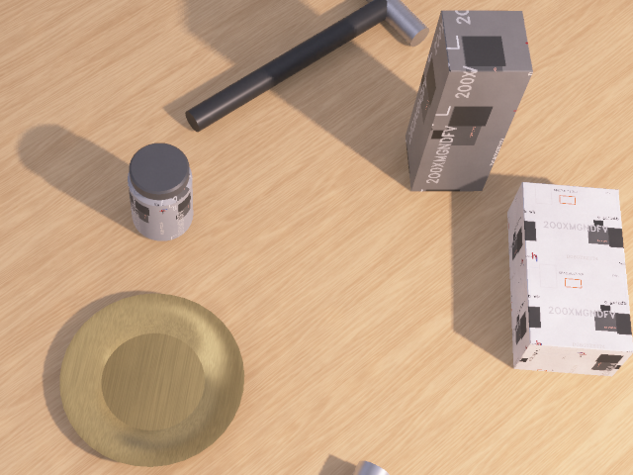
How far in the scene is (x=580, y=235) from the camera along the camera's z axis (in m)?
1.083

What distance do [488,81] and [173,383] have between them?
39.5cm

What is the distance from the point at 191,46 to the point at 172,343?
351 mm

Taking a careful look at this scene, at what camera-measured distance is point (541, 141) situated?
1207 mm

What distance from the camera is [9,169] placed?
1.136m

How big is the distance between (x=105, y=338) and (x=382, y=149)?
35.2cm

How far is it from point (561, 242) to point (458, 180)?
0.425 feet

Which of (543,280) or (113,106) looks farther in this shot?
(113,106)

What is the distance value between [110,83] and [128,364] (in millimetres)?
321

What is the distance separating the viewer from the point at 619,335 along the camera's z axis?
1.037m

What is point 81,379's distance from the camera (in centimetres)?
102.8

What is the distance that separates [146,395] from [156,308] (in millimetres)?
85

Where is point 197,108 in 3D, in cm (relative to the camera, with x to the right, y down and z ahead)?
(-12.3, -13.3, 115.9)

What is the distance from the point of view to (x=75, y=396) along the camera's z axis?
1.019 m

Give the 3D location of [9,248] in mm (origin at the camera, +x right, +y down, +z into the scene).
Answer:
(-300, 11, 1095)

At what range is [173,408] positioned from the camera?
1.030 metres

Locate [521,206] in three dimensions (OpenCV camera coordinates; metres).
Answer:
(0.199, -0.030, 1.101)

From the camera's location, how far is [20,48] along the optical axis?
1.205 meters

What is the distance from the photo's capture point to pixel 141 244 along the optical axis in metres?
1.109

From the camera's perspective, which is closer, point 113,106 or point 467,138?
point 467,138
